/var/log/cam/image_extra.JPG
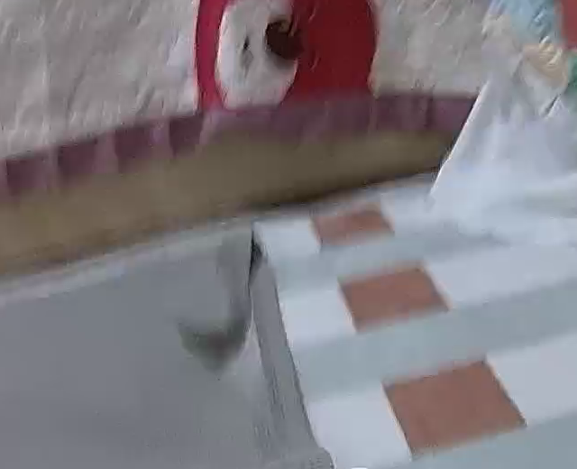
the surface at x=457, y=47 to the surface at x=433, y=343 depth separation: 212mm
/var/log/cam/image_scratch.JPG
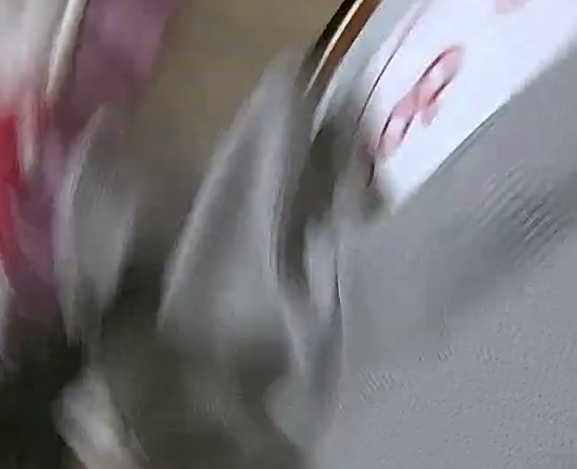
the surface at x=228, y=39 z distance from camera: 360mm
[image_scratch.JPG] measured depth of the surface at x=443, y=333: 206mm
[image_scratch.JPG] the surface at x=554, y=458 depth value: 149mm
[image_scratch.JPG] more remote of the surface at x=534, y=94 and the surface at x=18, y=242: the surface at x=18, y=242
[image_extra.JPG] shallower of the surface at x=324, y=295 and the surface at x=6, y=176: the surface at x=324, y=295
